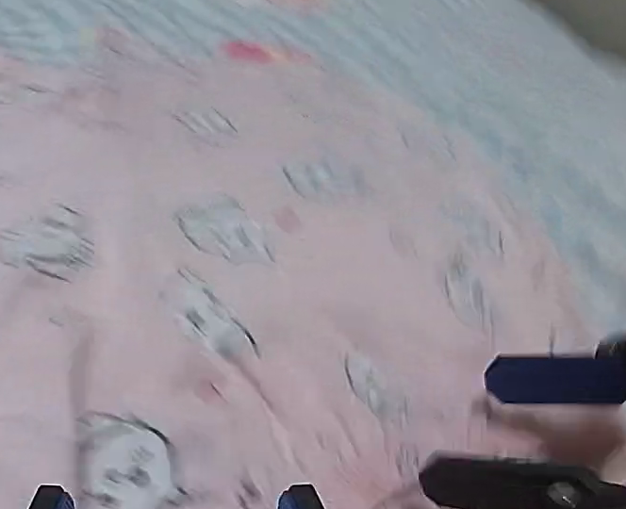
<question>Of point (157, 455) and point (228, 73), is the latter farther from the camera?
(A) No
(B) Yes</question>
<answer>(B)</answer>
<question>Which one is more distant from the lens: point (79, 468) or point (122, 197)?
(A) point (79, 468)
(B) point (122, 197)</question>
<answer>(B)</answer>
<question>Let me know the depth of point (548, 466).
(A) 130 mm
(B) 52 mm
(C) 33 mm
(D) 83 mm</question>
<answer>(A)</answer>
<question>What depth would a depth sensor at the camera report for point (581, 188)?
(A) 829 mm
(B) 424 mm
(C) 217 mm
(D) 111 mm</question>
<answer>(B)</answer>
